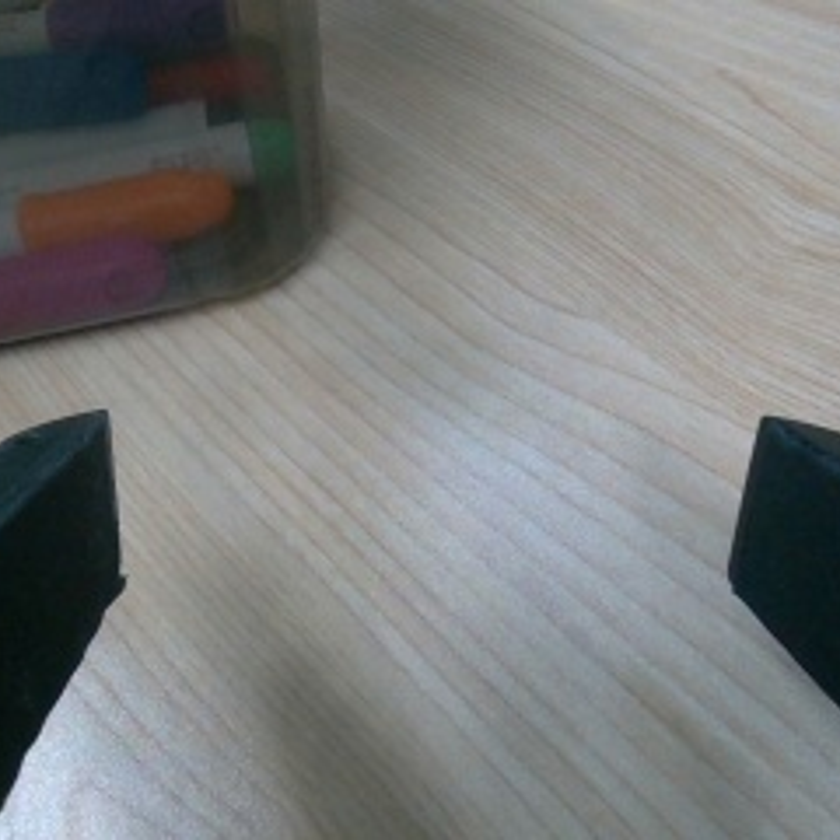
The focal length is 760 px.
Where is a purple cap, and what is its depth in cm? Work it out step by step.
Position in the image: (64, 288)
Edge pixels: (45, 253), (59, 325)
Apparent size = sqrt((59 - 45)^2 + (325 - 253)^2) = 73 px
True size: about 1.6 cm
Depth = focal length * true size / apparent size = 760 * 1.6 / 73 = 16.7 cm
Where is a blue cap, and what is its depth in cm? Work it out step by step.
Position in the image: (36, 92)
Edge pixels: (43, 53), (49, 126)
Apparent size = sqrt((49 - 43)^2 + (126 - 53)^2) = 73 px
True size: about 1.7 cm
Depth = focal length * true size / apparent size = 760 * 1.7 / 73 = 17.7 cm
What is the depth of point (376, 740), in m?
0.12
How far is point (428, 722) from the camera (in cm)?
12.0
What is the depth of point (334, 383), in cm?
16.0
